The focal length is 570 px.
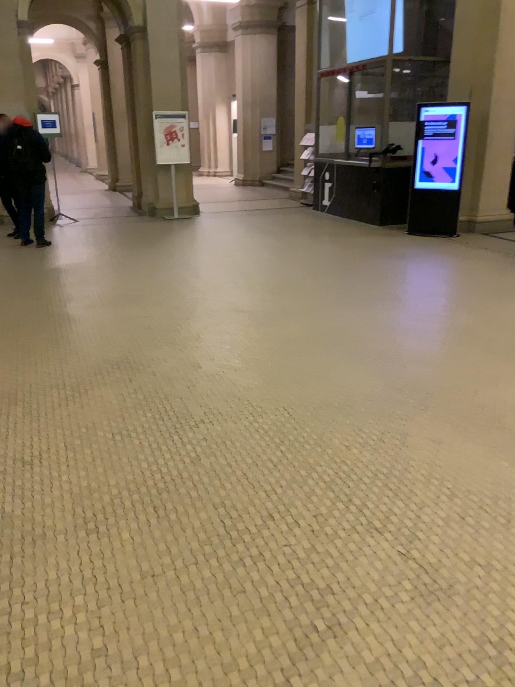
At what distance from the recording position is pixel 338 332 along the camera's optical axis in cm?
442

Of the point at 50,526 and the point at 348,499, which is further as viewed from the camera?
the point at 348,499

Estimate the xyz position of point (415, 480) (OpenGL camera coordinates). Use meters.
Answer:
(0.71, -0.64, -2.54)

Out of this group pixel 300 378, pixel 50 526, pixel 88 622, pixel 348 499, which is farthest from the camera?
pixel 300 378

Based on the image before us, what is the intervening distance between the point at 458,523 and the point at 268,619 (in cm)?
89

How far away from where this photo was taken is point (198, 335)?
4379mm

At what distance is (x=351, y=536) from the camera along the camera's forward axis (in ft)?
7.19

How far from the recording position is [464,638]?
1.75 metres

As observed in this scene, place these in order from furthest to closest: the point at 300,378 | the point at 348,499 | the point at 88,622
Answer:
the point at 300,378, the point at 348,499, the point at 88,622

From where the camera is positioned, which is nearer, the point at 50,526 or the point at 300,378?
the point at 50,526

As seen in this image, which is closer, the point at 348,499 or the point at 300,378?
the point at 348,499

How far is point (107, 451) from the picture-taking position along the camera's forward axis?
2803 mm

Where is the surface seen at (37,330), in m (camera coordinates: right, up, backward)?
(-1.75, 0.05, -4.54)

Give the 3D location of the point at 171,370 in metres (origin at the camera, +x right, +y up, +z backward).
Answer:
(-0.56, -0.23, -3.75)

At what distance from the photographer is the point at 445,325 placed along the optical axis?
15.0ft

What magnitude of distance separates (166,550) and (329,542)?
62 centimetres

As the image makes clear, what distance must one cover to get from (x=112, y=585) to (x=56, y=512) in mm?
522

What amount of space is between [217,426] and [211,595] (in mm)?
1175

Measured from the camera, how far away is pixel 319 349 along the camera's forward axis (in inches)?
162

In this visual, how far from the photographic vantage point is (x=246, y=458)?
2729 mm

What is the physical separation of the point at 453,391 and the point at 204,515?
180cm

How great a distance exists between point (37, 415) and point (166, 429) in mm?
761

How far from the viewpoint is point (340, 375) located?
144 inches
